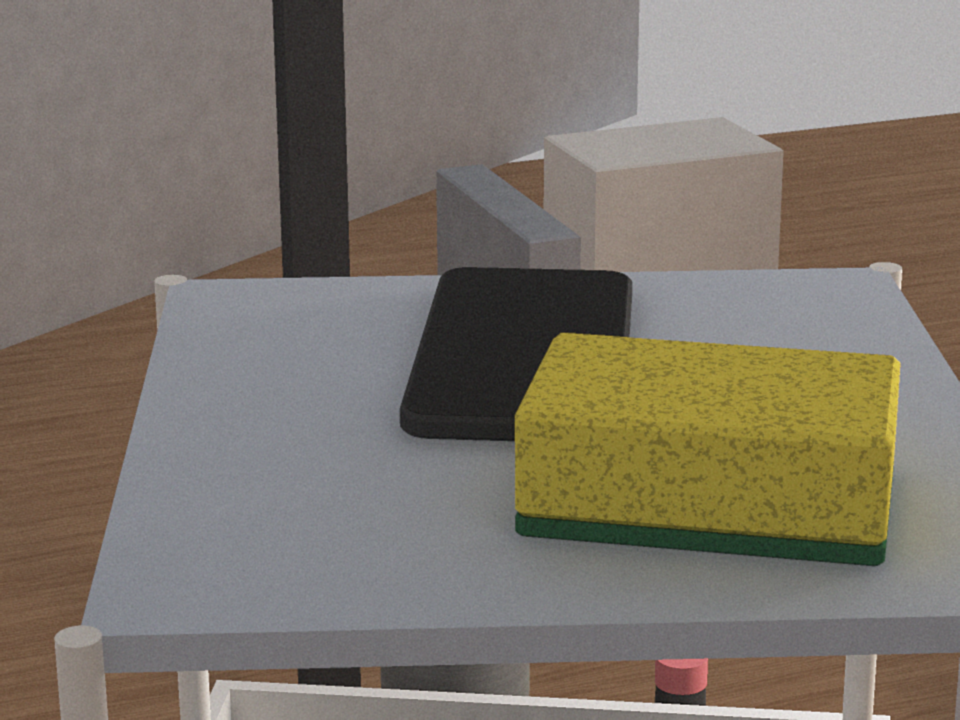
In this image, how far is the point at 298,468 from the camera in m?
0.697

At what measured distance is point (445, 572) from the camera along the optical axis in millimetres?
631

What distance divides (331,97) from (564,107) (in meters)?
3.453

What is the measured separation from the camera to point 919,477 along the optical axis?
0.689 metres

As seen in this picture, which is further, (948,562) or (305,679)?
(305,679)

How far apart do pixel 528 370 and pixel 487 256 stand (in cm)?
277.8

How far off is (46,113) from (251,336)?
4086 millimetres

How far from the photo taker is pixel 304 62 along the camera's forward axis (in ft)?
9.301

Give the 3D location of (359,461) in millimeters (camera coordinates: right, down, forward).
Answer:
(-37, 31, 702)

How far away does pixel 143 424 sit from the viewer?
730 mm

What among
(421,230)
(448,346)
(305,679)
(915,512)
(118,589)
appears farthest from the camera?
(421,230)

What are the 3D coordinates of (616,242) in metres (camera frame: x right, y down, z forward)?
(0.237, -0.204, 3.948)

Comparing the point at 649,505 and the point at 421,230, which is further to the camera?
the point at 421,230

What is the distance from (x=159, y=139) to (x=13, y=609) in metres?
1.617

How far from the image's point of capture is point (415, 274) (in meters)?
5.260

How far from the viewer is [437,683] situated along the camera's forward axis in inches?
51.18

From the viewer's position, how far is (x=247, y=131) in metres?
5.276

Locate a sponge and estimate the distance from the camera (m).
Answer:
(709, 448), 0.629 m
